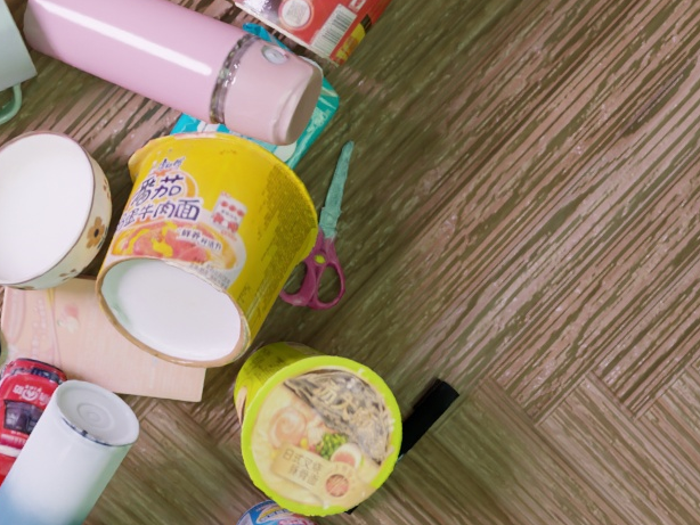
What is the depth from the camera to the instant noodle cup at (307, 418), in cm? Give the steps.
Edge pixels: (306, 346), (306, 515)
Real span across the line of sight ≈ 12.3 cm
Span in pixels = 515 - 346 = 169 px
Focal length ≈ 1050 px
Depth = focal length · real span / span in pixels = 1050 · 12.3 / 169 = 76.4 cm
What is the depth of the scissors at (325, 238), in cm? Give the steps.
Edge pixels: (354, 144), (286, 303)
Real span across the line of sight ≈ 13.2 cm
Span in pixels = √((354 - 286)² + (303 - 144)²) = 173 px
Depth = focal length · real span / span in pixels = 1050 · 13.2 / 173 = 80.1 cm
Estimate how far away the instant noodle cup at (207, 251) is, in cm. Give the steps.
Edge pixels: (207, 135), (207, 368)
Real span across the line of sight ≈ 15.9 cm
Span in pixels = 368 - 135 = 233 px
Depth = focal length · real span / span in pixels = 1050 · 15.9 / 233 = 71.7 cm
